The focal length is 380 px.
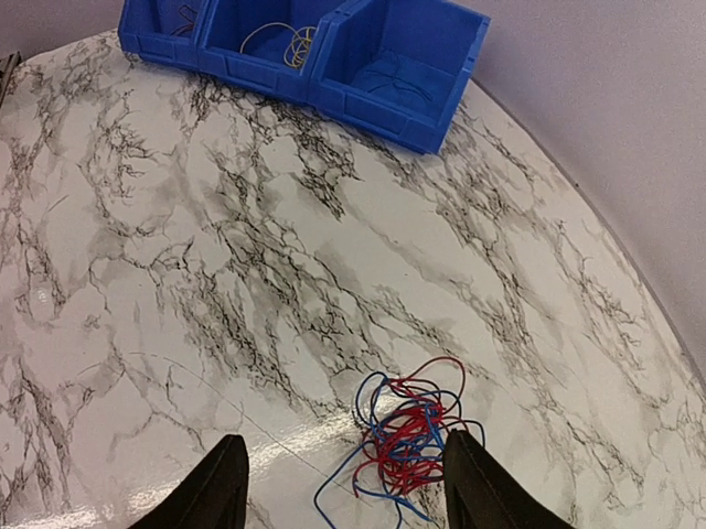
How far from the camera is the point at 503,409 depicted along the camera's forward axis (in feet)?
0.90

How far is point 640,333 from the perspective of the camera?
33.3cm

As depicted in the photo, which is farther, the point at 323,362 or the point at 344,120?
the point at 344,120

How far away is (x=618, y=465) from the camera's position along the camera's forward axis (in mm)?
255

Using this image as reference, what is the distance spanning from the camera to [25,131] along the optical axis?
1.175 feet

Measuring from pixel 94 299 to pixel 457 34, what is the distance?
1.779ft

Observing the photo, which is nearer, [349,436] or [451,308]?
[349,436]

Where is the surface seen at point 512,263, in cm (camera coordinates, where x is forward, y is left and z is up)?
(35.1, -16.6, -0.2)

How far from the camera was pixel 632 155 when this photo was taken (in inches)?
14.19

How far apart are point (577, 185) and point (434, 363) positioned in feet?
1.16

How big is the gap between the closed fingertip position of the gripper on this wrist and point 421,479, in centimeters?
18.8

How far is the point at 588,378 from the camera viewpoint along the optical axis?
0.30 m

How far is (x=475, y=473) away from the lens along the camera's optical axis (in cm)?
7.1

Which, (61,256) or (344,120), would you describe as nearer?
(61,256)

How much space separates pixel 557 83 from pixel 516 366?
1.248 feet

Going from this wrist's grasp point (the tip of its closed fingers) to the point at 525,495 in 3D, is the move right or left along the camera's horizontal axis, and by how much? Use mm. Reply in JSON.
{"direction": "right", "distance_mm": 35}

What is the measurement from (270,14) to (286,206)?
0.35 metres

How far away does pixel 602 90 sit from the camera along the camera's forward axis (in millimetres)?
364

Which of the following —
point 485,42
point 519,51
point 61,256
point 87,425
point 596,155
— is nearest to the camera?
point 87,425

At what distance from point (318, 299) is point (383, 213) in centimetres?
11.0

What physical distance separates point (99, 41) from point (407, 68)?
517mm

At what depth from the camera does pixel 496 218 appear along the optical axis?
0.38 meters

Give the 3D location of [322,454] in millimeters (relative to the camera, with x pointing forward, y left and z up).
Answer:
(243, 15, -135)

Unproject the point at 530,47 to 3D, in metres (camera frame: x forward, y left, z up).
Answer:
(0.433, -0.262, 0.301)

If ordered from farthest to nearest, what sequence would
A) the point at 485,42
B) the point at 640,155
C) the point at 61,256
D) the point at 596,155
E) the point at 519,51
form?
the point at 485,42, the point at 519,51, the point at 596,155, the point at 640,155, the point at 61,256

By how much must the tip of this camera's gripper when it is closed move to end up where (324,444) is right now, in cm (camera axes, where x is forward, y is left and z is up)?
(15.3, 1.5, -7.7)

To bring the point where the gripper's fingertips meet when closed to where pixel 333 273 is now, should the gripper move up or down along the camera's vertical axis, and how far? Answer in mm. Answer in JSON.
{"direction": "up", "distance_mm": 42}
